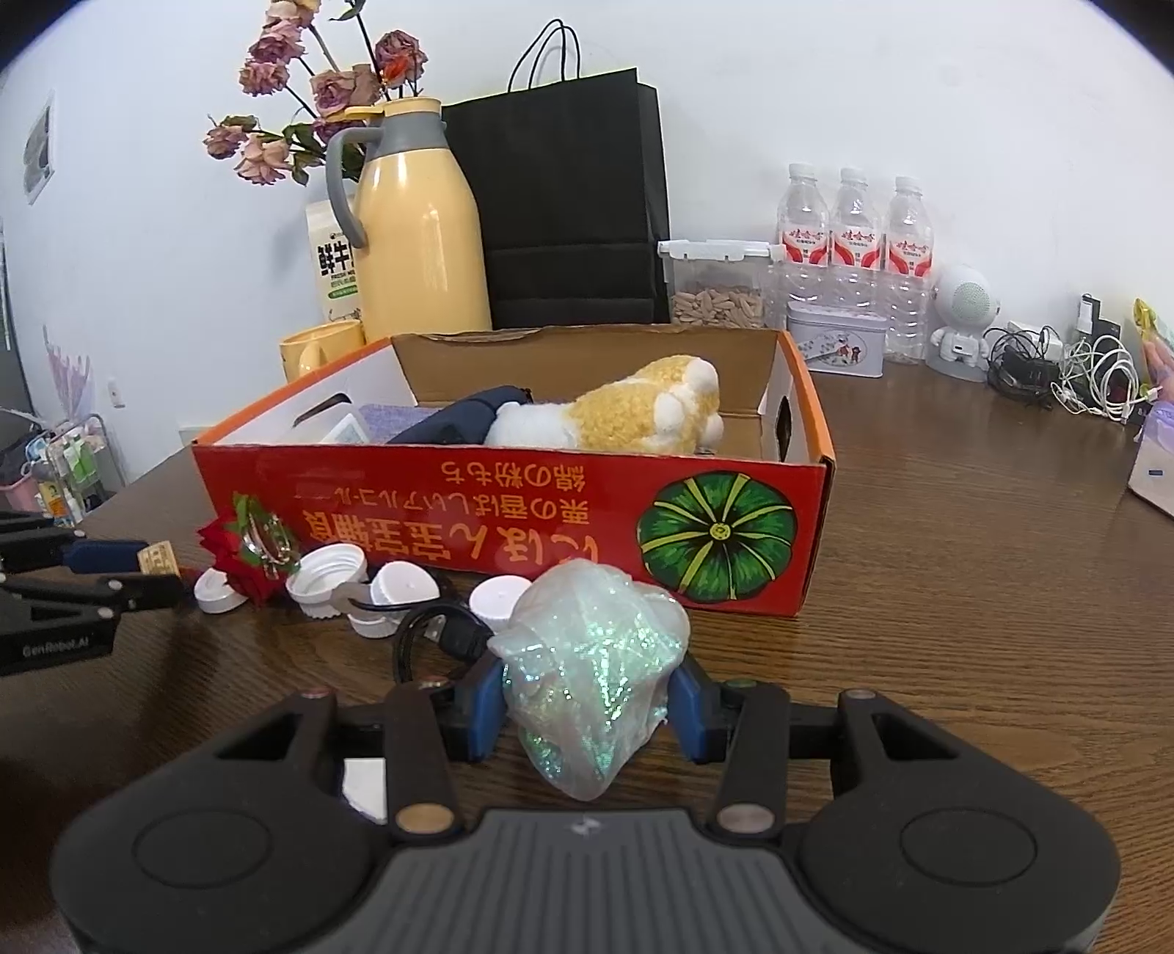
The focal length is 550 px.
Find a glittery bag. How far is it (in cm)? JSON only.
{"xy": [593, 643], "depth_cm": 12.3}
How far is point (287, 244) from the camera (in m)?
0.762
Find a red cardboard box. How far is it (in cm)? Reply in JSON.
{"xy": [727, 528], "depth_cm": 19.8}
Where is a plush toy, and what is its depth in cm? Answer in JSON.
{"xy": [662, 409], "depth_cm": 23.6}
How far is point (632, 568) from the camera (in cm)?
22.0
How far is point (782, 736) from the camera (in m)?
0.077
